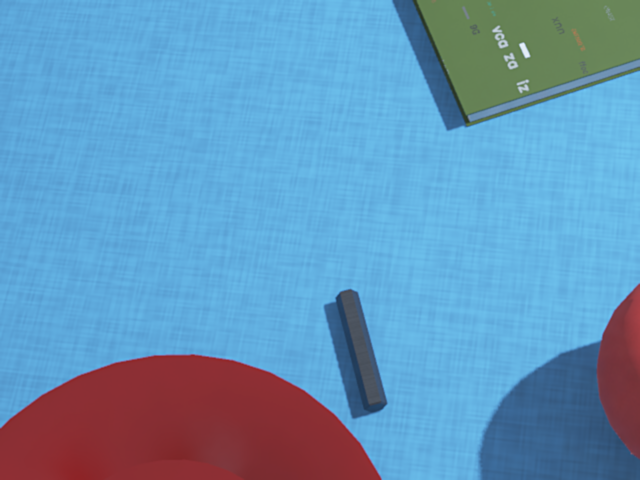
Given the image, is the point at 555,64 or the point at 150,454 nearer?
the point at 150,454

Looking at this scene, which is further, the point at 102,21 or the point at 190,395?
the point at 102,21

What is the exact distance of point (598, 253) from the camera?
626 mm

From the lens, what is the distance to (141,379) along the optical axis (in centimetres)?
60.6

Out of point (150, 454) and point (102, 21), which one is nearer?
point (150, 454)

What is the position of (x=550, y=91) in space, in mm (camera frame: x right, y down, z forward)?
(95, -61, 659)

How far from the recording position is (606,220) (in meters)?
0.632

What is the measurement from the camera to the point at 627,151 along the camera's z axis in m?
0.646

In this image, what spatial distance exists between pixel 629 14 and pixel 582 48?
26 mm

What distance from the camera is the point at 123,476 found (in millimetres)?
600

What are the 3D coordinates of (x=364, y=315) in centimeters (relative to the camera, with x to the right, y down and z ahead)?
(1.7, 2.9, 62.4)

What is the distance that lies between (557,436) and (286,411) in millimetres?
101

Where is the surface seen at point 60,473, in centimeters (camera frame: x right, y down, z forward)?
(-9.7, 8.7, 59.8)

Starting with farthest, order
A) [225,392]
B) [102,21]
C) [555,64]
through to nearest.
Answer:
[102,21]
[555,64]
[225,392]

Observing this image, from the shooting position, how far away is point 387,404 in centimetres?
60.6

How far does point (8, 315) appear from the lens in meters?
0.642

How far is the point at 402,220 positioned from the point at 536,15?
10.7 cm

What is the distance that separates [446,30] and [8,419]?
240 mm

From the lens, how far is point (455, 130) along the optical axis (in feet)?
2.165

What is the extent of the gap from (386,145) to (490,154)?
4.3 centimetres

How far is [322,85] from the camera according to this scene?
678 mm

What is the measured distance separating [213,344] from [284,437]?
5.5cm

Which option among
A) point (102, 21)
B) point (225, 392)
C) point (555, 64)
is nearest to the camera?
point (225, 392)
